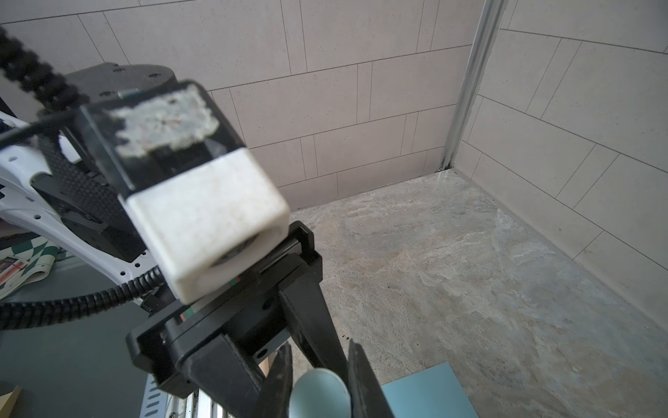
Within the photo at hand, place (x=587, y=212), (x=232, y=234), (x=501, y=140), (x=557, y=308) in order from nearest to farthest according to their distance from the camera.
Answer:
(x=232, y=234)
(x=557, y=308)
(x=587, y=212)
(x=501, y=140)

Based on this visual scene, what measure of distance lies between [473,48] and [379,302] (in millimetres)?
631

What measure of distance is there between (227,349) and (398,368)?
1.225 ft

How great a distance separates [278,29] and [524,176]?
64.8cm

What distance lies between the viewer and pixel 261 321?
0.130 m

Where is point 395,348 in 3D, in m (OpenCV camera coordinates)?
(0.128, 0.200, 0.407)

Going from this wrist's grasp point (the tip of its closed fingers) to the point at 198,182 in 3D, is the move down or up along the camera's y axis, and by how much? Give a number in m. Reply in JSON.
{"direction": "up", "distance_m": 0.060}

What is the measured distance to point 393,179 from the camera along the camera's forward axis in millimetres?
792

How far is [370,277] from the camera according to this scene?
507mm

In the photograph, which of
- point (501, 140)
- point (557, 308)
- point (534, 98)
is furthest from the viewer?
point (501, 140)

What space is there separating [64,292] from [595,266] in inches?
45.51

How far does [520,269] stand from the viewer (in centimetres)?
49.1

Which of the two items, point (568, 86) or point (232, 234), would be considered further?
point (568, 86)

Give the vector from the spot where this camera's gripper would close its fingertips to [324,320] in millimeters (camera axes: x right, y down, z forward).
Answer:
(2, -7, 20)

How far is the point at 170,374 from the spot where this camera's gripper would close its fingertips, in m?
0.077

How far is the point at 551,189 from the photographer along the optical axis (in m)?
0.526

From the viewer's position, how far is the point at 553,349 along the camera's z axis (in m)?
0.388

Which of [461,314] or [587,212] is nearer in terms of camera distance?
[461,314]

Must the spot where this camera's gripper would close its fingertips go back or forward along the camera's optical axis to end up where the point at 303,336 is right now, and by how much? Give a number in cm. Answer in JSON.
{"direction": "forward", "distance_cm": 1.8}

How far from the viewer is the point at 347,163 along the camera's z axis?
2.309 feet

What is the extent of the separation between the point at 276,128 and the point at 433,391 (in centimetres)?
59.1

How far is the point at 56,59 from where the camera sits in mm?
411

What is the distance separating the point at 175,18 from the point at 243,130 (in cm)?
20.9

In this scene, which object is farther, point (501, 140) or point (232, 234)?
point (501, 140)

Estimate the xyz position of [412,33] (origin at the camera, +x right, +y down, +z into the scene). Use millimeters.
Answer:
(209, -414, 541)

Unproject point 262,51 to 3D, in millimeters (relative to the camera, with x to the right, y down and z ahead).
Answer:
(-124, -336, 483)

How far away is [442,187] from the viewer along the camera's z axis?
2.261 feet
